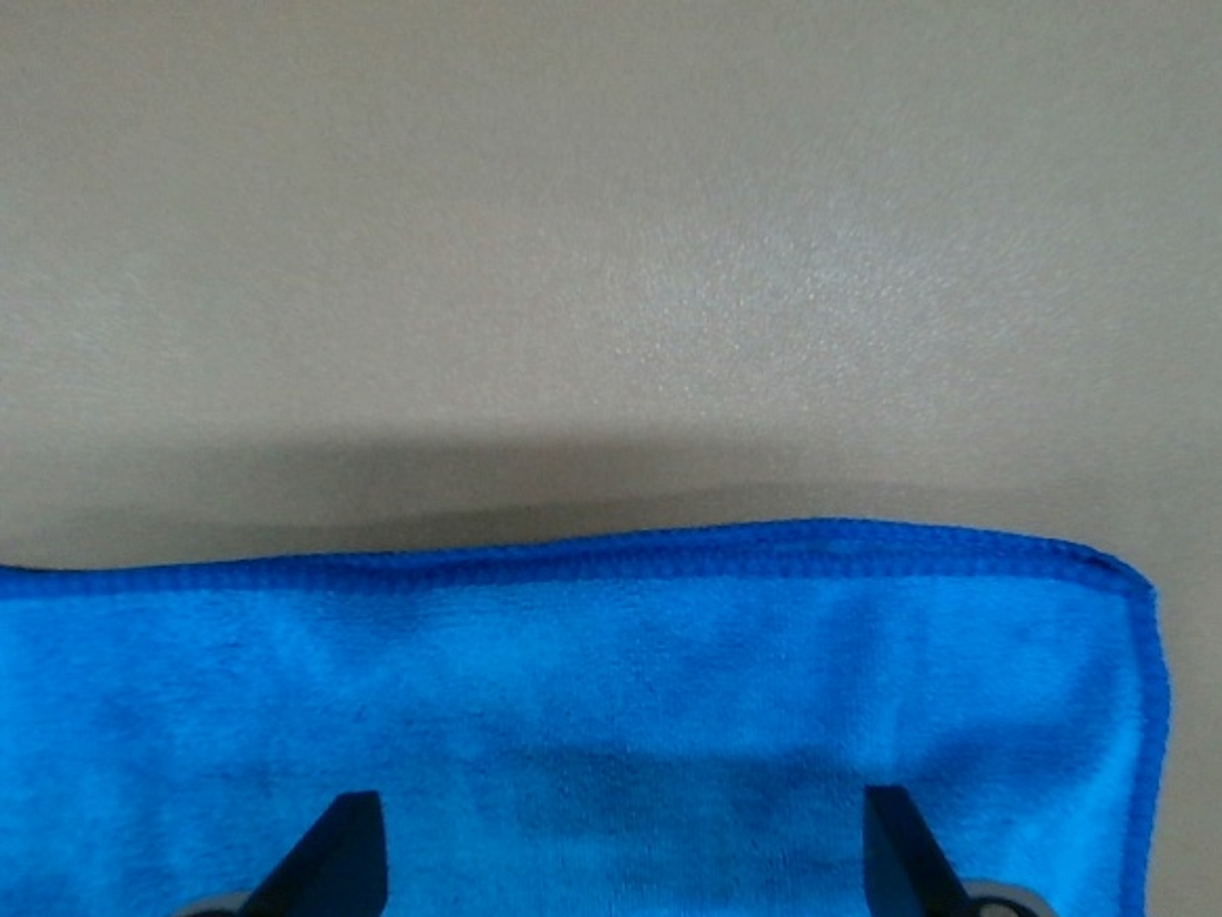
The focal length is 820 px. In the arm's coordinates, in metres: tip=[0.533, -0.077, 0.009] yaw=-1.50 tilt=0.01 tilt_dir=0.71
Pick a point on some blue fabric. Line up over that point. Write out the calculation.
Blue fabric: at (619, 737)
Going straight down, the gripper lands at: (626, 790)
Gap right in the image ~ -0.001 m
Gap up in the image ~ 0.012 m
Image right, in the arm's axes = (cos(yaw), sin(yaw)) = (cos(-1.50), sin(-1.50)) = (0.071, -0.997)
Image up, in the arm's axes = (-sin(yaw), cos(yaw)) = (0.997, 0.071)
Move = gap right * image right + gap up * image up = -0.001 * (0.071, -0.997) + 0.012 * (0.997, 0.071) = (0.012, 0.002) m
Target = tip + move = (0.533, -0.077) + (0.012, 0.002) = (0.545, -0.075) m
Distance to move = sqrt(0.012**2 + 0.002**2) = 0.012 m
Already lined up (within 0.02 m)? 0.012 < 0.02, so yes
